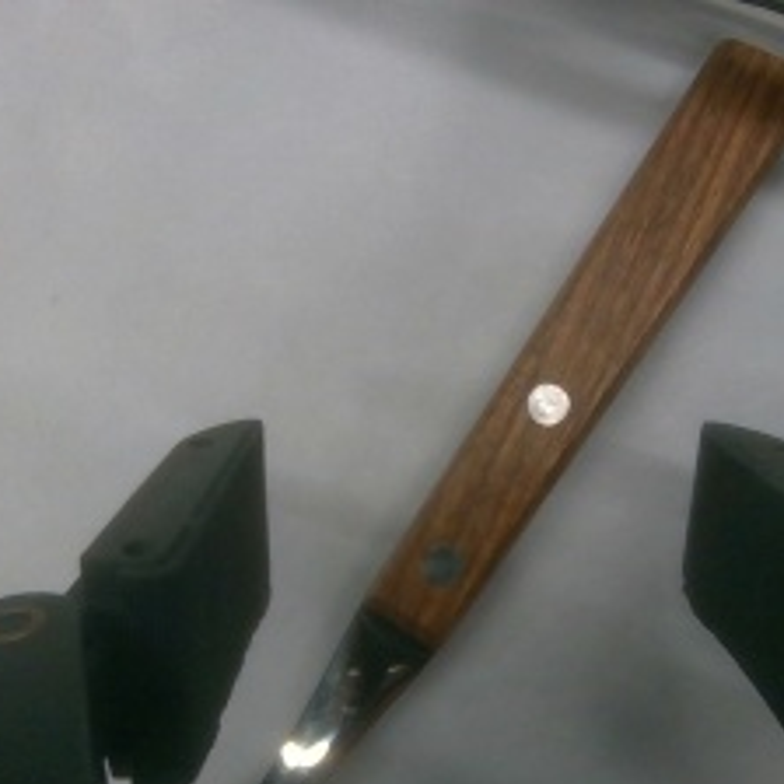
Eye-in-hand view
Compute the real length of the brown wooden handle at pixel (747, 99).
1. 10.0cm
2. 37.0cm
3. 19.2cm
1.
